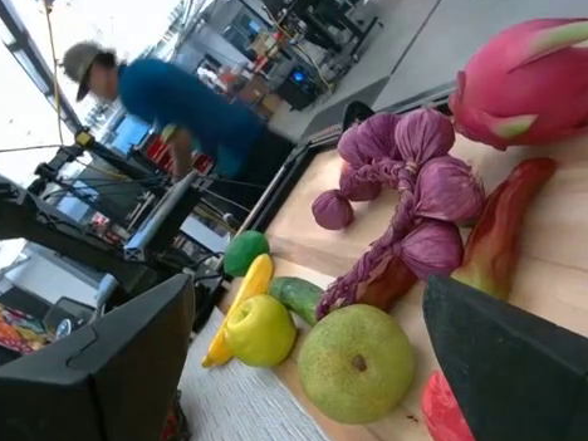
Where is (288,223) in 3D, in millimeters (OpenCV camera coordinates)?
(-11, 4, 691)

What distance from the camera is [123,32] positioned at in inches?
145.88

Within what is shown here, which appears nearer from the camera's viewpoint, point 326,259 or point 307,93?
point 326,259

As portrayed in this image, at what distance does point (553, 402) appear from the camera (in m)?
0.065

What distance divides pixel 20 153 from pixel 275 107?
2.313 meters

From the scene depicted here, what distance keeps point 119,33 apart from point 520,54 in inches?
164.63

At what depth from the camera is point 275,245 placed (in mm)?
666

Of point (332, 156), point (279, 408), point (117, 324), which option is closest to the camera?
point (117, 324)

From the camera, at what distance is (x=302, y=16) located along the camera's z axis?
3.327m

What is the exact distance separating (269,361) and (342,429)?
128 millimetres

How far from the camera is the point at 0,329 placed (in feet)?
9.099

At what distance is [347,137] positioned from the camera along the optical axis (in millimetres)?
434

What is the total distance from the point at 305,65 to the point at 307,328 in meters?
3.344

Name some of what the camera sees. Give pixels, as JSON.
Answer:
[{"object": "person", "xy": [167, 102]}]

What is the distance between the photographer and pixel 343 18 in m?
3.317

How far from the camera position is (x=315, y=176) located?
724mm

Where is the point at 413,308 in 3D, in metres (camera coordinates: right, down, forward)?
(0.092, 0.068, 0.323)

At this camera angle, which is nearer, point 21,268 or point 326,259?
point 326,259
